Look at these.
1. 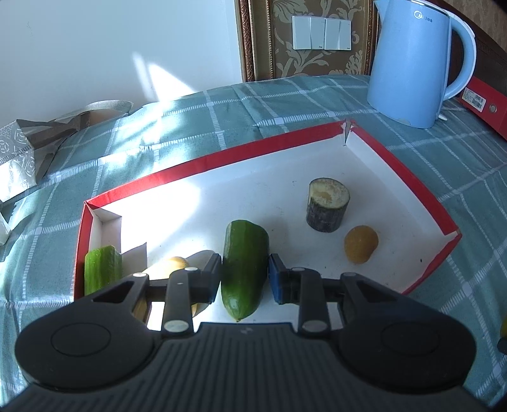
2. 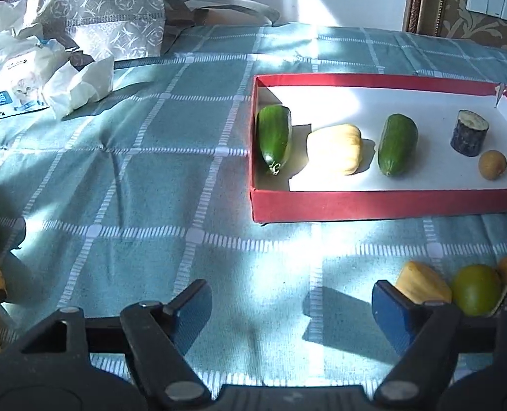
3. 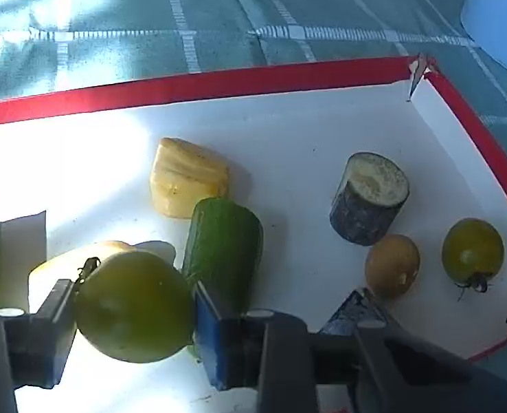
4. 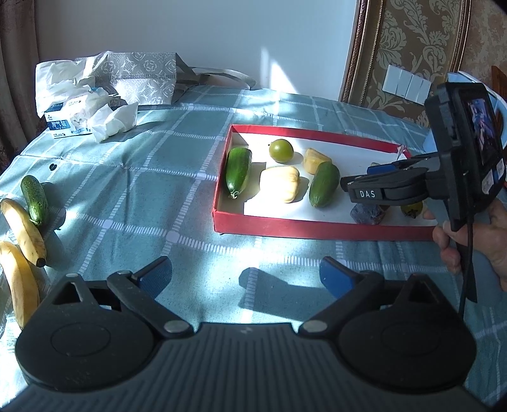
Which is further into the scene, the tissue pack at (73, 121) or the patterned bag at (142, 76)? the patterned bag
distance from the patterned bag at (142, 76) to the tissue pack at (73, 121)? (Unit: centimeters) around 18.1 centimeters
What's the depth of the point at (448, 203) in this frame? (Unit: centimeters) around 14.2 centimeters
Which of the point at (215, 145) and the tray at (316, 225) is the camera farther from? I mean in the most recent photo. the point at (215, 145)
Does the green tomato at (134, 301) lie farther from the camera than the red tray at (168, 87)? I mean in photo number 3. nope
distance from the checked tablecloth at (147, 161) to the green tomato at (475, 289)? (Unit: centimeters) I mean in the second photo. around 29.3 centimeters
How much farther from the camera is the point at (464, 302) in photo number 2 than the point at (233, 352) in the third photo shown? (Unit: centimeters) 9.1 centimeters
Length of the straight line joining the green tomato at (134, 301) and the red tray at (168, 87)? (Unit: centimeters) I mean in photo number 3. around 17.2 centimeters
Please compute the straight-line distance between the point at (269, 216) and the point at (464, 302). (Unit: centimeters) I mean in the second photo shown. around 15.1 centimeters
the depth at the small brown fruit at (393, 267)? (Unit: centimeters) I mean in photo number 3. around 23.4 centimeters
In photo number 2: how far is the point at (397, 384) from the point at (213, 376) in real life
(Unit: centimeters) around 15.8 centimeters
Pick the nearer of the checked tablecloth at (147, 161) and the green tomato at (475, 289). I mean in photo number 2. the green tomato
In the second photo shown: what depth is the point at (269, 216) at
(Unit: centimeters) around 27.0 centimeters
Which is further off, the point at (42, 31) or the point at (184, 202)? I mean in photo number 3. the point at (42, 31)
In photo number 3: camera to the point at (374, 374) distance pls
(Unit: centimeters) around 8.3 centimeters
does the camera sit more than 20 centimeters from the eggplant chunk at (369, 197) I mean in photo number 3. yep
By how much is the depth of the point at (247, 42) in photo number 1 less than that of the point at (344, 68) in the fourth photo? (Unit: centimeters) 17.9 centimeters
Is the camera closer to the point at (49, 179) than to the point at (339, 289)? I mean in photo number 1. nope
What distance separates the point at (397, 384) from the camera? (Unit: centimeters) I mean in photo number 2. around 5.9 centimeters
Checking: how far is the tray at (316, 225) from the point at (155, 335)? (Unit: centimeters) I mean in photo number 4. around 19.6 centimeters
